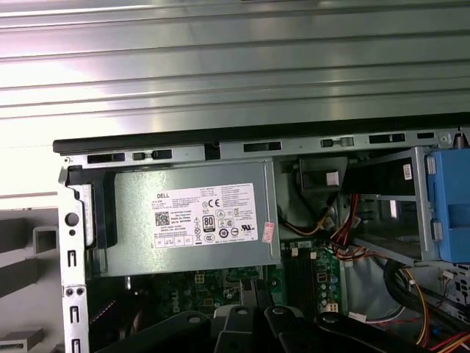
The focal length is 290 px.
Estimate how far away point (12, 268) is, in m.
0.322
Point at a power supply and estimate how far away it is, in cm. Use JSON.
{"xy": [183, 220], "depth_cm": 21.5}
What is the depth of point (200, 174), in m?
0.215
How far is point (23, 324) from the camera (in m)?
0.354
